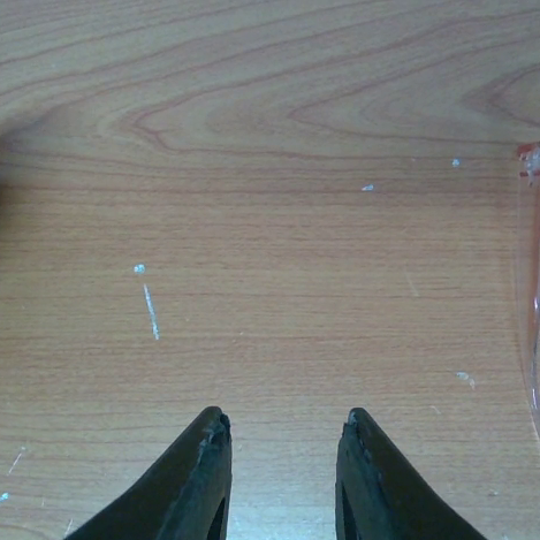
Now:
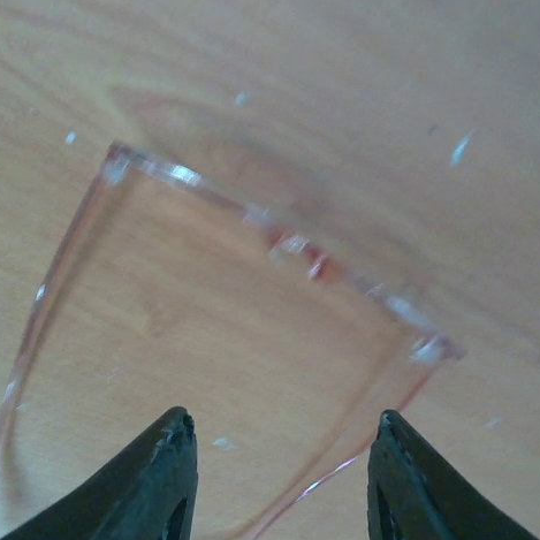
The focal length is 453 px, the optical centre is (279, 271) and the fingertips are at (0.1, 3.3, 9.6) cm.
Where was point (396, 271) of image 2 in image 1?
out of view
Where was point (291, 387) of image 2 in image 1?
out of view
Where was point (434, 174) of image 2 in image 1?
out of view
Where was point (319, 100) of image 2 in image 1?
out of view
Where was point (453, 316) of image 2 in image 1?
out of view
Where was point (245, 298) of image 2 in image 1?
out of view
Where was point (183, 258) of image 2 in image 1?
out of view
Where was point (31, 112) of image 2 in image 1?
[414, 162]
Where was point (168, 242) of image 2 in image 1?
out of view
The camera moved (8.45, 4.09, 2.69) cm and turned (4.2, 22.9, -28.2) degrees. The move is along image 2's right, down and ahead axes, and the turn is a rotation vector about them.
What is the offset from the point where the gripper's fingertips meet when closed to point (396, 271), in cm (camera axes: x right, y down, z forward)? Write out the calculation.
Match in image 1: out of view, so can't triangulate
Depth ~ 20.5 cm
Right of the camera = (x - centre x) * depth / focal length = (396 - 279) * 20.5 / 453 = 5.3 cm
Down from the camera = (y - centre y) * depth / focal length = (271 - 271) * 20.5 / 453 = 0.0 cm
Offset = (right, down, depth) - fingertips = (5.3, 0.0, 20.5) - (0.1, 3.3, 9.6) = (5.2, -3.3, 10.9) cm
Between the fingers? no
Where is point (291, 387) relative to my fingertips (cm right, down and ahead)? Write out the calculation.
Match in image 1: out of view, so can't triangulate
Depth ~ 19.0 cm
Right of the camera = (x - centre x) * depth / focal length = (291 - 279) * 19.0 / 453 = 0.5 cm
Down from the camera = (y - centre y) * depth / focal length = (387 - 271) * 19.0 / 453 = 4.9 cm
Offset = (right, down, depth) - fingertips = (0.5, 4.9, 19.0) - (0.1, 3.3, 9.6) = (0.4, 1.6, 9.4) cm
Between the fingers? no
